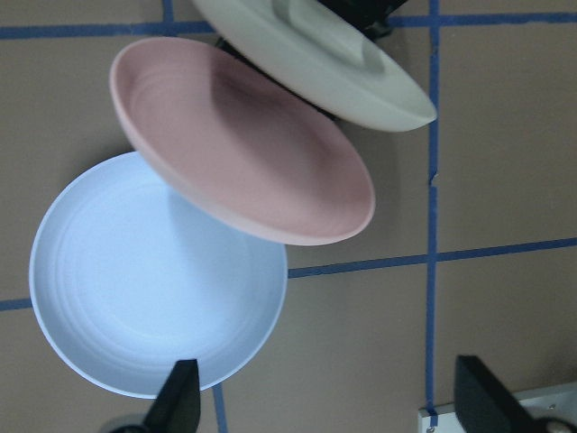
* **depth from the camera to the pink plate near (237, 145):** 0.298 metres
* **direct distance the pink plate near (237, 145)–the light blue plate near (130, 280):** 0.169 metres
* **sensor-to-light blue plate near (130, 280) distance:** 0.375 metres
